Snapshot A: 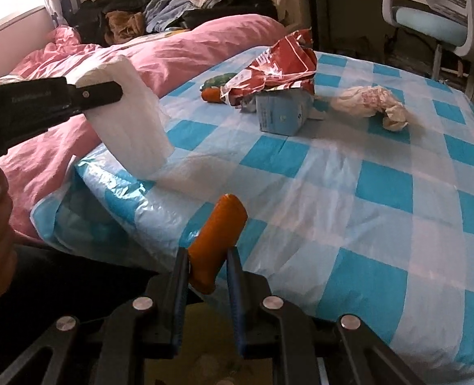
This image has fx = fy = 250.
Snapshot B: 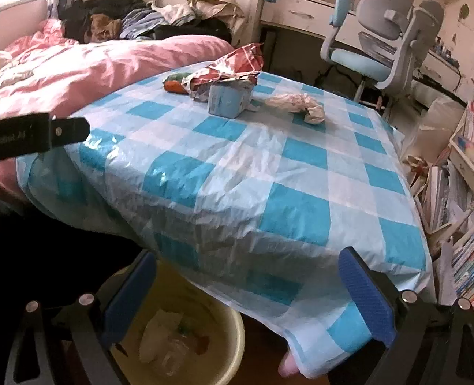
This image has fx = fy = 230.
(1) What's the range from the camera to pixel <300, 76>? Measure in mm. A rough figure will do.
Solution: 1443 mm
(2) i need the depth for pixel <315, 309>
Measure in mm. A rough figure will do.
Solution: 211 mm
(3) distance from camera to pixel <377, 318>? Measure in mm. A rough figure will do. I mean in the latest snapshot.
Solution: 64 mm
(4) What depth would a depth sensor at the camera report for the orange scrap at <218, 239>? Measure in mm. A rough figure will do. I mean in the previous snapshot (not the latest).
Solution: 124 mm
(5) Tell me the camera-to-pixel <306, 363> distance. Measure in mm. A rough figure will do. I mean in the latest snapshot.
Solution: 193 mm
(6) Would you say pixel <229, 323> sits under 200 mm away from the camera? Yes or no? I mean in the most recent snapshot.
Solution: no
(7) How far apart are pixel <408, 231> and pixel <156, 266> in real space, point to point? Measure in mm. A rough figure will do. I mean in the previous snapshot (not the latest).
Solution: 311 mm
